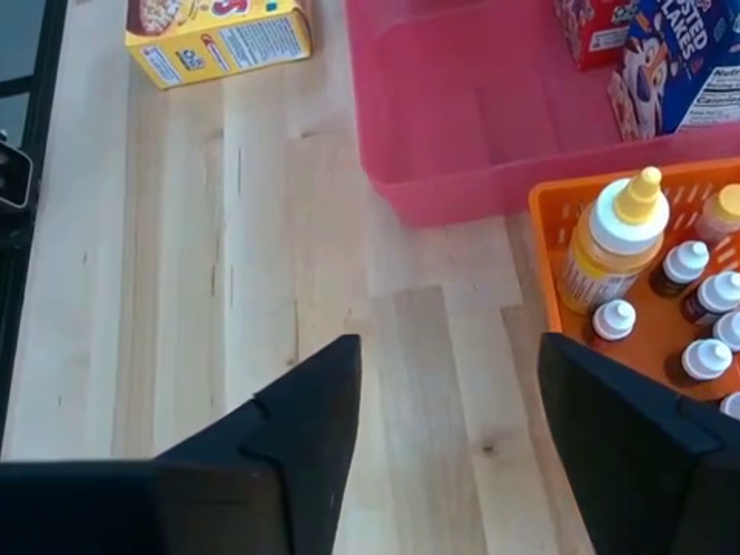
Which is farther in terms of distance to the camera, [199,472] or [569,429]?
[569,429]

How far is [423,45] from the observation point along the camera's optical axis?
352 millimetres

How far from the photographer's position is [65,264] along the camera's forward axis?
353mm

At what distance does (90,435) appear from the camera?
1.008 feet

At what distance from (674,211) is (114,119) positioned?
1.264 feet

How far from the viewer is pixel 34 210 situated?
1.218 ft

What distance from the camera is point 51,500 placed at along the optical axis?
38 mm

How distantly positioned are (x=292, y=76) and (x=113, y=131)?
0.456ft

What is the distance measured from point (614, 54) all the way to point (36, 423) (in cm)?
42.4

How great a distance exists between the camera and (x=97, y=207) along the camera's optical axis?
0.363m

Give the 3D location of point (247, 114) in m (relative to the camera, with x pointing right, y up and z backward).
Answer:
(-0.086, 0.116, -0.364)

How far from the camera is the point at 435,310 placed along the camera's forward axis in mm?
286

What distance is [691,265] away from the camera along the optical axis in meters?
0.223

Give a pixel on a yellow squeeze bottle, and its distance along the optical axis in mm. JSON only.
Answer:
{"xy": [611, 247], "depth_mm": 188}

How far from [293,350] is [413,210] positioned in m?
0.107

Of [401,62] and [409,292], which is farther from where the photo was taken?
[401,62]

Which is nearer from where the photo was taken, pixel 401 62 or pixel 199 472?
pixel 199 472

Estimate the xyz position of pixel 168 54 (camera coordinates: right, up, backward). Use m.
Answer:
(-0.139, 0.155, -0.358)
